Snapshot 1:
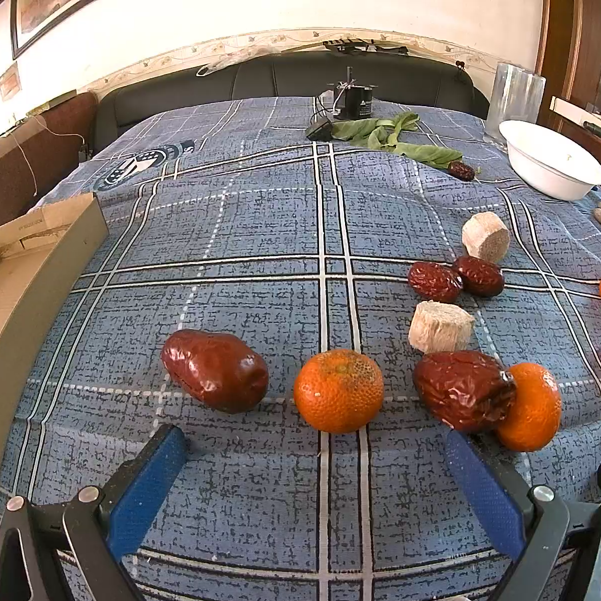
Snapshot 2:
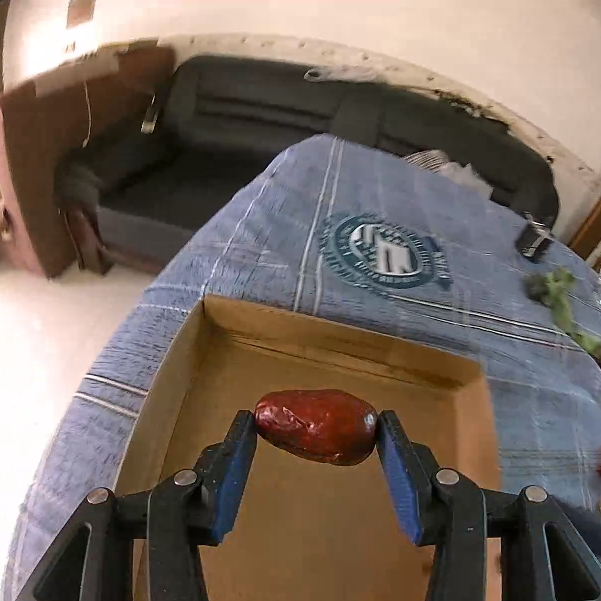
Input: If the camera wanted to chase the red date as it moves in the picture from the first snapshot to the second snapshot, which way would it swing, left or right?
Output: left
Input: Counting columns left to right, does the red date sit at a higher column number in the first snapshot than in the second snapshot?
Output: yes
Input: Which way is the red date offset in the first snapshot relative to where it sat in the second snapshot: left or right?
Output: right
